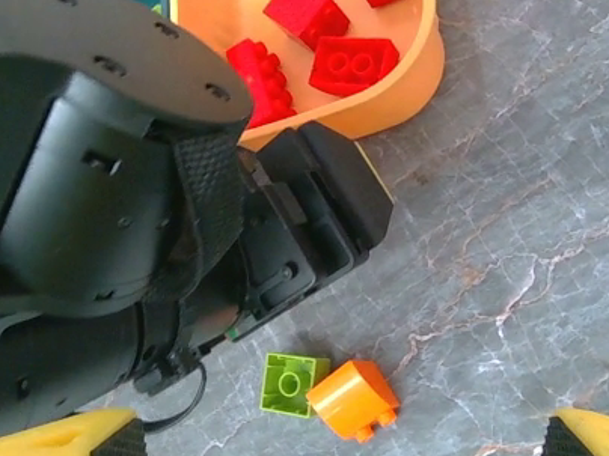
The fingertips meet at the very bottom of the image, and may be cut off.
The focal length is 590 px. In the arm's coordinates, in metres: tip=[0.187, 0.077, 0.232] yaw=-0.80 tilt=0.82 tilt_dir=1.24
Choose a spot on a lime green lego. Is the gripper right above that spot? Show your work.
Lime green lego: pixel (293, 376)
Going straight down, the gripper lands at: (544, 391)
Offset right in the picture ≈ -0.132 m
Offset up in the picture ≈ 0.007 m
Picture right, in the arm's axes = (cos(yaw), sin(yaw)) = (cos(-0.80), sin(-0.80)) = (0.697, -0.717)
Picture up, in the arm's axes = (-sin(yaw), cos(yaw)) = (0.717, 0.697)
Move = offset right × picture right + offset up × picture up = -0.132 × (0.697, -0.717) + 0.007 × (0.717, 0.697) = (-0.087, 0.100) m
Target = tip + move = (0.187, 0.077) + (-0.087, 0.100) = (0.100, 0.177) m
Length of the move = √((-0.087)² + 0.100²) = 0.133 m
Lined up (within 0.02 m)? 0.133 ≥ 0.02, so no
